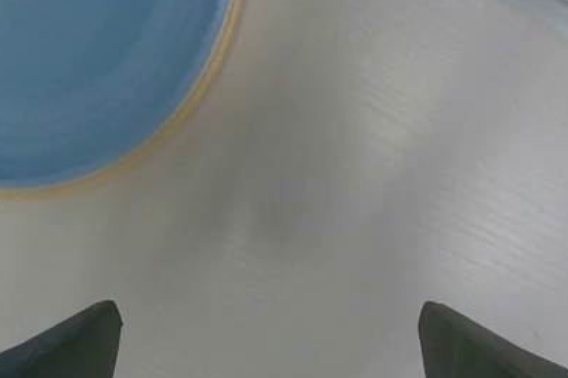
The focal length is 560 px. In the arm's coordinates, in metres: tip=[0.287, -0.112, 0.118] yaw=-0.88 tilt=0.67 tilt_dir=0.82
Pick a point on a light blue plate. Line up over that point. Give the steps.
Light blue plate: pixel (7, 46)
Going straight down, the gripper lands at: (292, 241)
Offset right in the image: about -0.118 m
Offset up in the image: about 0.085 m
Image right, in the arm's axes = (cos(yaw), sin(yaw)) = (cos(-0.88), sin(-0.88)) = (0.637, -0.771)
Image up, in the arm's axes = (-sin(yaw), cos(yaw)) = (0.771, 0.637)
Move = offset right * image right + offset up * image up = -0.118 * (0.637, -0.771) + 0.085 * (0.771, 0.637) = (-0.010, 0.145) m
Goal = tip + move = (0.287, -0.112) + (-0.010, 0.145) = (0.277, 0.033) m
Length of the move = sqrt((-0.010)^2 + 0.145^2) = 0.145 m
Lined up to begin with (within 0.02 m)? 0.145 >= 0.02, so no
